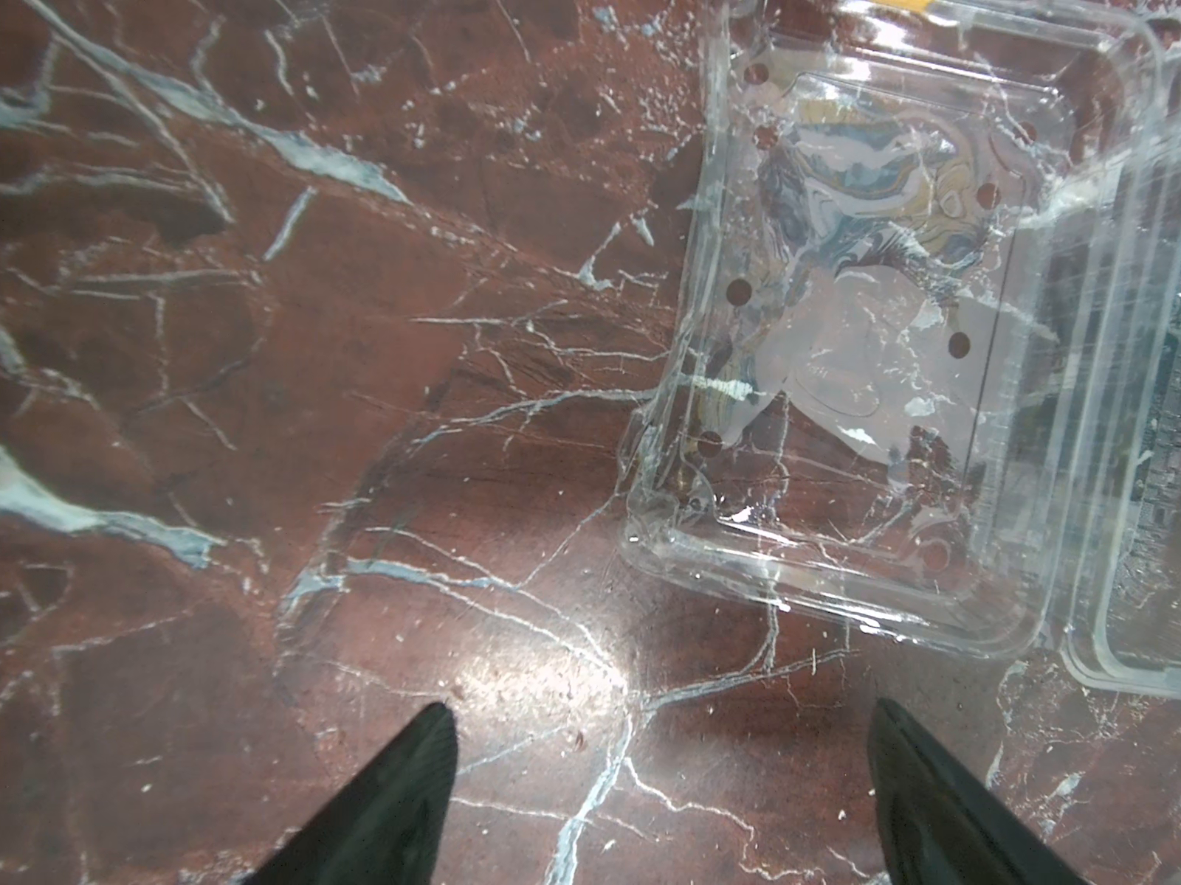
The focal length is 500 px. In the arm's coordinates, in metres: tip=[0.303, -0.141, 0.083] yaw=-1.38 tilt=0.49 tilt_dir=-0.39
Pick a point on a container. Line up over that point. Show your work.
Container: at (953, 440)
Going straight down, the gripper lands at: (600, 594)
Error right in the picture ≈ 0.135 m
Error up in the picture ≈ 0.043 m
Picture right, in the arm's axes = (cos(yaw), sin(yaw)) = (cos(-1.38), sin(-1.38)) = (0.190, -0.982)
Picture up, in the arm's axes = (-sin(yaw), cos(yaw)) = (0.982, 0.190)
Move = error right * picture right + error up * picture up = 0.135 * (0.190, -0.982) + 0.043 * (0.982, 0.190) = (0.068, -0.124) m
Goal = tip + move = (0.303, -0.141) + (0.068, -0.124) = (0.371, -0.265) m
Length of the move = sqrt(0.068^2 + (-0.124)^2) = 0.141 m
Lined up to begin with (within 0.02 m)? 0.141 >= 0.02, so no
